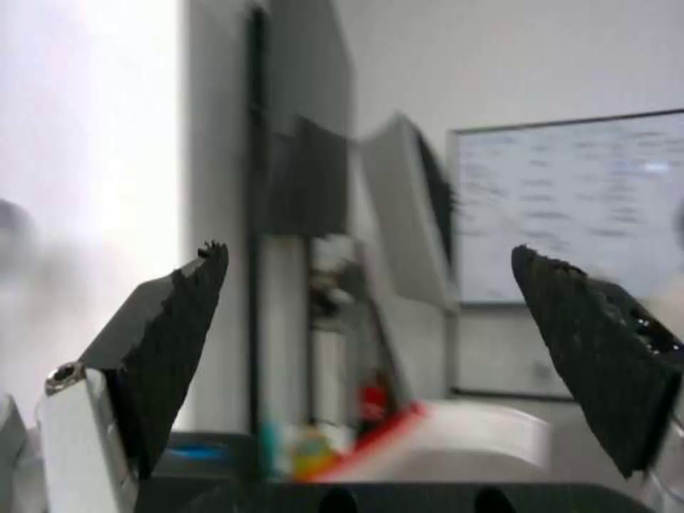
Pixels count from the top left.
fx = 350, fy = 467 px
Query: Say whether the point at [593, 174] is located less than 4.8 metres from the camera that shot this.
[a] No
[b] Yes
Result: b
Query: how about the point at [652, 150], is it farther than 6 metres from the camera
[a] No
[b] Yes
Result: a
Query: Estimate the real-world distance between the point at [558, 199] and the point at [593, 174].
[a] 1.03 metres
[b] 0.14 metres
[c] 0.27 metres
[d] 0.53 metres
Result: c
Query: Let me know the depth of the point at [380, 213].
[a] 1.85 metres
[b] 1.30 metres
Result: a
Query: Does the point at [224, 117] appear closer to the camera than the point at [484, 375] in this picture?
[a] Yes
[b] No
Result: a
